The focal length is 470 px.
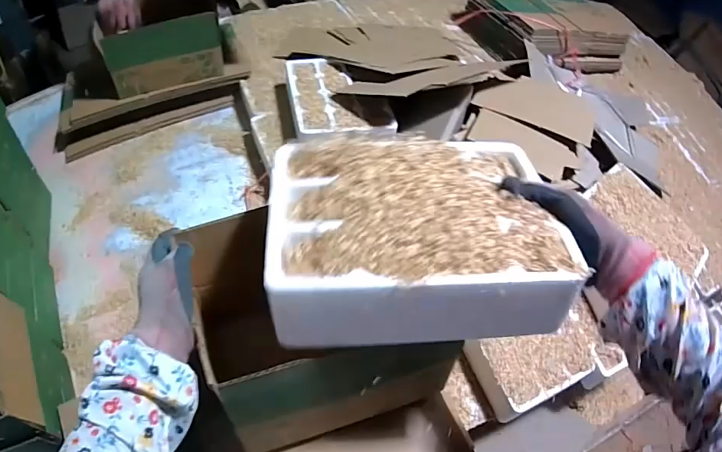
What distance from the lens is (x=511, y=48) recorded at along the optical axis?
3.603 feet

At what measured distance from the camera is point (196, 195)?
0.89 meters

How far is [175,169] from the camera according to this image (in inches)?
36.32

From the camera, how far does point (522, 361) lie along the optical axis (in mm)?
681

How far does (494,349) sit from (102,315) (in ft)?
2.17

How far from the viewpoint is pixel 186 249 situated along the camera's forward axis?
16.32 inches

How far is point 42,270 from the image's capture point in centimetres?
70.3

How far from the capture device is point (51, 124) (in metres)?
0.99

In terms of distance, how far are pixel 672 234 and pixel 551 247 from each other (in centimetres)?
52.4

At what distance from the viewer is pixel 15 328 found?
1.541 feet

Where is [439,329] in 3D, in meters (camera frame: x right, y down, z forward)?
(0.059, 0.075, 0.339)

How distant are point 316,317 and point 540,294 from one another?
165 mm

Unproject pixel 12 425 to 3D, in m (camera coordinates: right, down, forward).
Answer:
(-0.398, 0.213, 0.393)

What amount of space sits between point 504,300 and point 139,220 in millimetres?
739

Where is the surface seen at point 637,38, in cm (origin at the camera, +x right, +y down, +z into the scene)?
(108.2, -77.8, 151.2)

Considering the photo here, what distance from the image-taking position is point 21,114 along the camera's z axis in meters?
1.00
